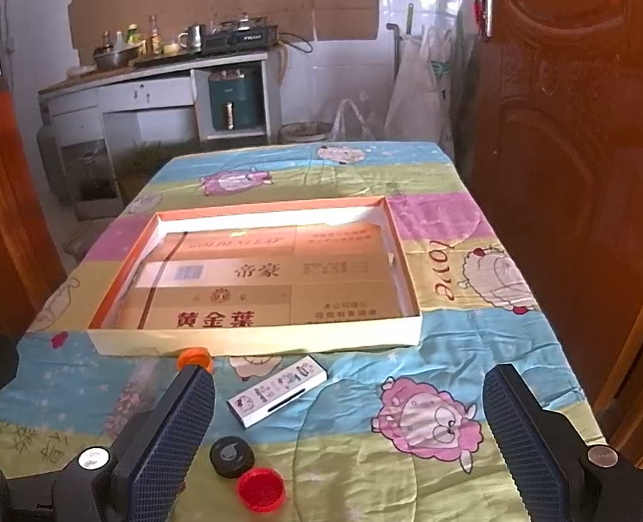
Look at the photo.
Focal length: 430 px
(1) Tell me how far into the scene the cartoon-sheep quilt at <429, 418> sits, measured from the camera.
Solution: Around 0.292 meters.
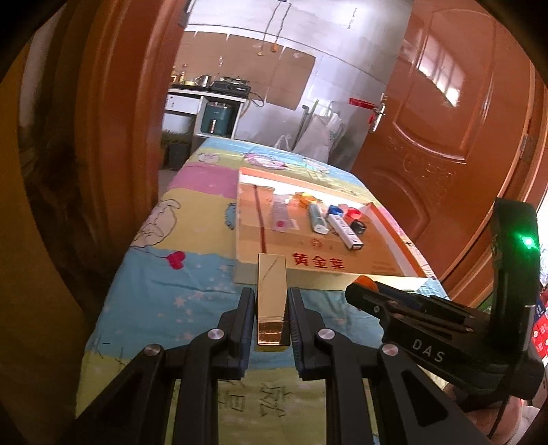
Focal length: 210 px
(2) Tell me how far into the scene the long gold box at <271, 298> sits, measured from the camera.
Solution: Around 0.118 meters.
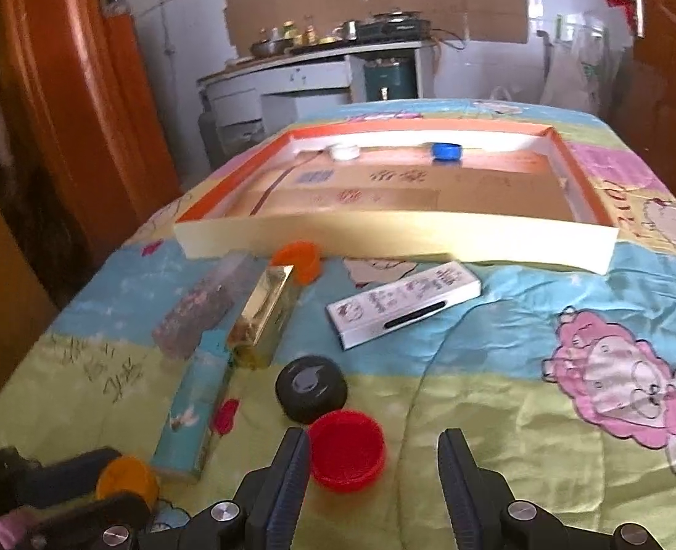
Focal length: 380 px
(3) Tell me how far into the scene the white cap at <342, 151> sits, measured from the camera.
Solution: Around 0.387 meters.
